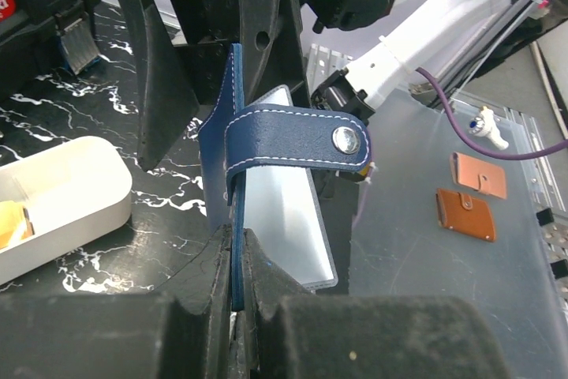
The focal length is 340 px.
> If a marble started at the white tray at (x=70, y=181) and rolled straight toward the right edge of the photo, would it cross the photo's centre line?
Yes
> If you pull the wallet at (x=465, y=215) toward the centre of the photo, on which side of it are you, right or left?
Left
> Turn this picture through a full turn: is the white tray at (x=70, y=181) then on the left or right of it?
Left
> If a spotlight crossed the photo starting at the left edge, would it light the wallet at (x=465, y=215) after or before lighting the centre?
After
